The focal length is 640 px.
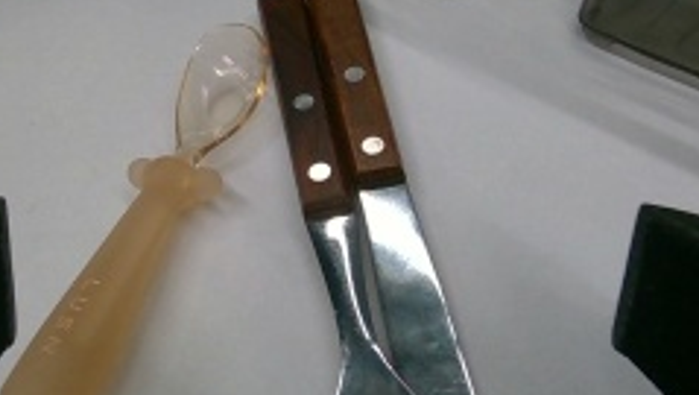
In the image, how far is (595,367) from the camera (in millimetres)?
141

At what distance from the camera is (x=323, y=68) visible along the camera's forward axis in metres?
0.191

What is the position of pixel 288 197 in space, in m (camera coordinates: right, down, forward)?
(-0.017, 0.000, 0.169)

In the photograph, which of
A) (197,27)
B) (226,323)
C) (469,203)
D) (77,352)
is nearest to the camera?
(77,352)

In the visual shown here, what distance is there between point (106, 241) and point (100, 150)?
44 millimetres

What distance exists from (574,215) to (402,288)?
1.87 inches

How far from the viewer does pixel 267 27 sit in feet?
0.660

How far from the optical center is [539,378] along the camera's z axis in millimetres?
139

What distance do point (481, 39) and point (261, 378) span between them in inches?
5.08

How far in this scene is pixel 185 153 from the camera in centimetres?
17.2

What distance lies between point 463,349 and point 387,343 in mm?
16

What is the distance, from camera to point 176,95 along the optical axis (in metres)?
0.194

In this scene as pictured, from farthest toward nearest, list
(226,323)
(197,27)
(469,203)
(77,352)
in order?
(197,27), (469,203), (226,323), (77,352)

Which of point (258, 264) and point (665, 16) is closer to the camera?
point (258, 264)

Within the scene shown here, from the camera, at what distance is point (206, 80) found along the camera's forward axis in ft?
0.646

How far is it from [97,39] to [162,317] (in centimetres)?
11.8

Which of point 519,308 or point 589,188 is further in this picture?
point 589,188

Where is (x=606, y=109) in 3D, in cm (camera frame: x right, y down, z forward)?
(7.0, -2.5, 18.8)

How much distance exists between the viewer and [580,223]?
16.3 cm

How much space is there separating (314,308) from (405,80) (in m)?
0.083

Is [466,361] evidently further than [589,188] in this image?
No

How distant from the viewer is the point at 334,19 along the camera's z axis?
19.8 cm

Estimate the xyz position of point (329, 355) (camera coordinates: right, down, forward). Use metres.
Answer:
(-0.005, 0.034, 0.141)
